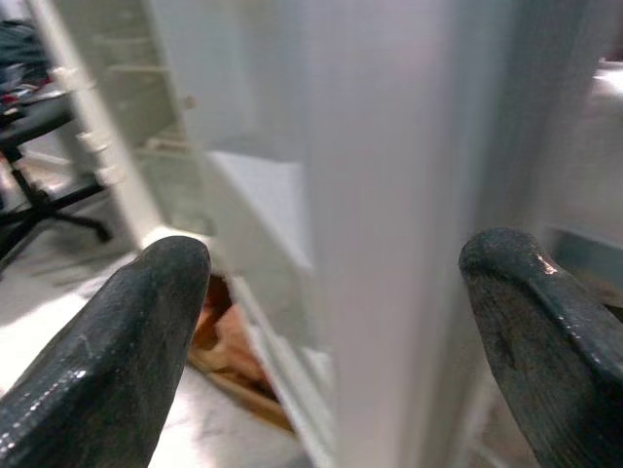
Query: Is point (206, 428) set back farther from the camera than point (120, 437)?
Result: yes
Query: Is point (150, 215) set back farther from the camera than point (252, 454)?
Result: yes
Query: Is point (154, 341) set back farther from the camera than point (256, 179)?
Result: no
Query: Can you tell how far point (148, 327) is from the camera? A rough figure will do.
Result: 7 cm
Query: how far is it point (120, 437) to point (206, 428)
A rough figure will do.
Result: 88 cm
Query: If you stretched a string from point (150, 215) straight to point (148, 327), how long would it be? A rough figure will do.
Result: 92 cm
